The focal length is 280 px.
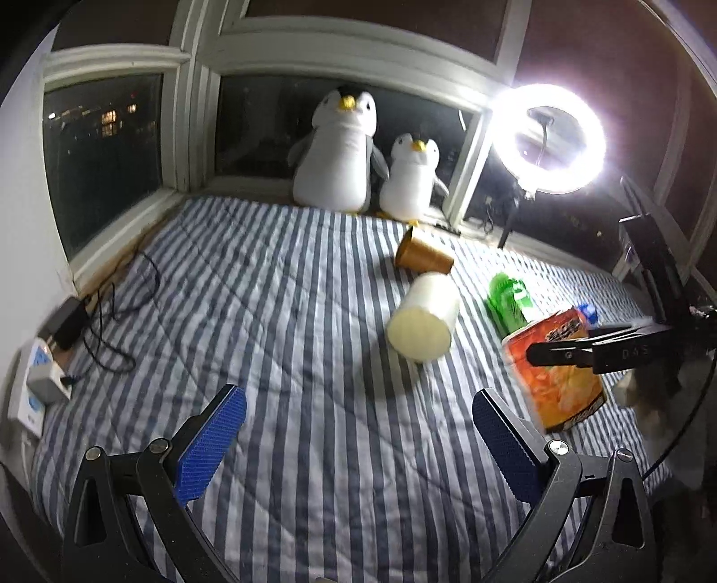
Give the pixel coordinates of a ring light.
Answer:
[549, 139]

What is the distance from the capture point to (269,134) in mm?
571

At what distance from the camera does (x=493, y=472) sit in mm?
219

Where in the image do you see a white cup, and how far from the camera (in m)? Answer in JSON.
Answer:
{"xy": [424, 323], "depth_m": 0.285}

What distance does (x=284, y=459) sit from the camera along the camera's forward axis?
20.2 centimetres

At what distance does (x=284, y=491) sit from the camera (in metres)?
0.181

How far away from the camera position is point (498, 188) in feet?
2.075

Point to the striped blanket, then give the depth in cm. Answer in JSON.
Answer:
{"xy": [269, 314], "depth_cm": 32.0}

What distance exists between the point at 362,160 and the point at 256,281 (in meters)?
0.337

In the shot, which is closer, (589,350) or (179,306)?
(589,350)

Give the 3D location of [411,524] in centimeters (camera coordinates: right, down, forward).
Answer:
(4.4, 18.5, 17.7)

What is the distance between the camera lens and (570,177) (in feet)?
1.473

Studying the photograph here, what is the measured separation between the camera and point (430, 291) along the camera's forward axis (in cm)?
30.8

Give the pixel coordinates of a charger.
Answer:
[51, 382]

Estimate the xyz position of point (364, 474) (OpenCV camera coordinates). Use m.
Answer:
(0.004, 0.146, 0.207)

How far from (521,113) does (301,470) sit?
0.766 m

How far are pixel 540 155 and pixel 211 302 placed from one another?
71.2 centimetres

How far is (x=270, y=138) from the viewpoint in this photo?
0.579m

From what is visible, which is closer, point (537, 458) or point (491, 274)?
point (537, 458)

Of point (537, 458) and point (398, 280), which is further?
point (398, 280)

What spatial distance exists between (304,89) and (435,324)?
23.88 inches

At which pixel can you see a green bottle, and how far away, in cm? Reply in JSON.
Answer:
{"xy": [509, 298], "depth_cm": 38.6}

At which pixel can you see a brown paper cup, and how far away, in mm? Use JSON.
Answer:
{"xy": [421, 258], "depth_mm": 420}
